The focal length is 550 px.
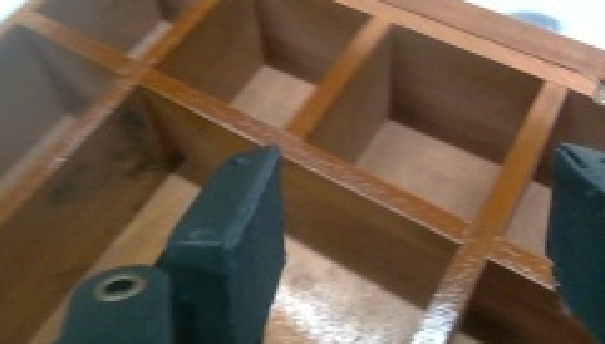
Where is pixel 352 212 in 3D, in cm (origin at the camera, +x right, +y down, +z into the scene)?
(1.6, 1.2, 16.7)

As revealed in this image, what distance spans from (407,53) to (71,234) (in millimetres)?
133

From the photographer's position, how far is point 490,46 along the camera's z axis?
17.3 cm

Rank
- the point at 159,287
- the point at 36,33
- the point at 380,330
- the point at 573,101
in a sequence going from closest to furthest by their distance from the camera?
the point at 159,287 < the point at 573,101 < the point at 380,330 < the point at 36,33

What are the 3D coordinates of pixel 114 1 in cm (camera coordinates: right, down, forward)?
(-8.1, -7.5, 24.7)

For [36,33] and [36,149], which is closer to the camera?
[36,33]

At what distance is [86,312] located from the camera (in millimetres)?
65

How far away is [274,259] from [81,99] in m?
0.173

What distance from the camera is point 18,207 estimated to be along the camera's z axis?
17.6cm

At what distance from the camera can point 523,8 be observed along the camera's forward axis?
0.252 metres

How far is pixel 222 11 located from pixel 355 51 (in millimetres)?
59

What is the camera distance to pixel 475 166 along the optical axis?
0.205m

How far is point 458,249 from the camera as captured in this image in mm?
144

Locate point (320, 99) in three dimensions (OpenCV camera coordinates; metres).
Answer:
(0.006, -0.023, 0.174)

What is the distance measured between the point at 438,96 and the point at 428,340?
0.329ft

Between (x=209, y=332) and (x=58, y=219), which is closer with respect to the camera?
(x=209, y=332)

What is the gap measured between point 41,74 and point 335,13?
12.4 centimetres

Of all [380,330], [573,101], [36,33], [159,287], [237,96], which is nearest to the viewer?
[159,287]

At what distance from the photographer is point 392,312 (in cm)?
18.5

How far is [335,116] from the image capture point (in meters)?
0.179

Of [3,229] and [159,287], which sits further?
[3,229]

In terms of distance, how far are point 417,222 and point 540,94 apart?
5.8 centimetres

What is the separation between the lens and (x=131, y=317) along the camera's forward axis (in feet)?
0.210
